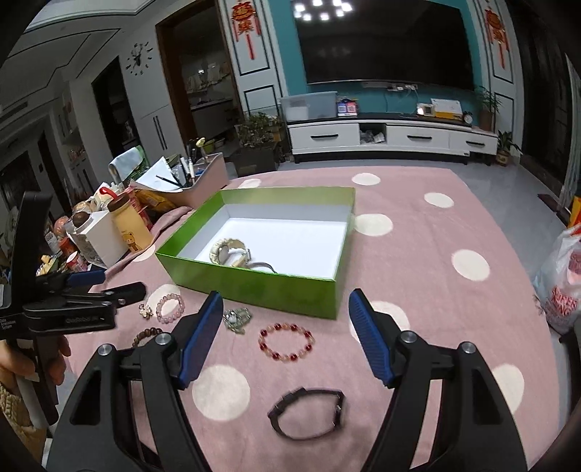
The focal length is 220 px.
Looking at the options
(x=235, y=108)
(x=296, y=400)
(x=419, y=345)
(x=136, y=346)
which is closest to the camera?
(x=419, y=345)

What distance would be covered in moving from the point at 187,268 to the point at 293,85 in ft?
6.99

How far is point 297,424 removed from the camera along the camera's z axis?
159 mm

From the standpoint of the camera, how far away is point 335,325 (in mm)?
247

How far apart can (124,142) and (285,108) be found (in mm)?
3422

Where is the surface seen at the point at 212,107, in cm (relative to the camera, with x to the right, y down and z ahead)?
(-120.7, -207.1, 305.2)

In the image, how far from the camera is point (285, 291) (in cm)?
24.4

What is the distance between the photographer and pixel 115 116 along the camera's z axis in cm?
274.8

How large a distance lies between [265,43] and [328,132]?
1.13m

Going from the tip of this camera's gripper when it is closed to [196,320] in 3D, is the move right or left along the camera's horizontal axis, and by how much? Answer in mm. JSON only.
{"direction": "left", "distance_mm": 41}

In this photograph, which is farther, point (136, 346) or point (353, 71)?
point (353, 71)

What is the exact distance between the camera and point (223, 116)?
3.38 metres

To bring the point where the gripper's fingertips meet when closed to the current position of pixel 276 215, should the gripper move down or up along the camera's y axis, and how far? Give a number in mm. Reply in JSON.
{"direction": "up", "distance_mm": 77}

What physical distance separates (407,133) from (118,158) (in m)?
1.95

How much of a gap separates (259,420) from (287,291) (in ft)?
0.49

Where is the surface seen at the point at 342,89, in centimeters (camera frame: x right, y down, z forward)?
(51.5, -136.6, 172.4)

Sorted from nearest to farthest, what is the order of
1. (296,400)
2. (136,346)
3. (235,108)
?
(296,400) → (136,346) → (235,108)

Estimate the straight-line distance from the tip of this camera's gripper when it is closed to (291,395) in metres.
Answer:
0.12

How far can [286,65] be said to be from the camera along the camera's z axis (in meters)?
1.68

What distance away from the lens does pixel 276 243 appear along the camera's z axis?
392mm

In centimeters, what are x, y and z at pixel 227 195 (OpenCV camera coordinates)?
(-12.7, -8.4, 45.5)

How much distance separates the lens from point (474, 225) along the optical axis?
32.3cm

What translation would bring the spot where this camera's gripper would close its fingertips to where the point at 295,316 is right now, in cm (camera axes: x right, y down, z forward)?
(1.0, 6.5, 14.0)

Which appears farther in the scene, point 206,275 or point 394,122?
point 394,122

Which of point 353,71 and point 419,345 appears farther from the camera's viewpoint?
point 353,71

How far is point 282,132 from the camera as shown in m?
1.99

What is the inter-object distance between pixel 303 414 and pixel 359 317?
154mm
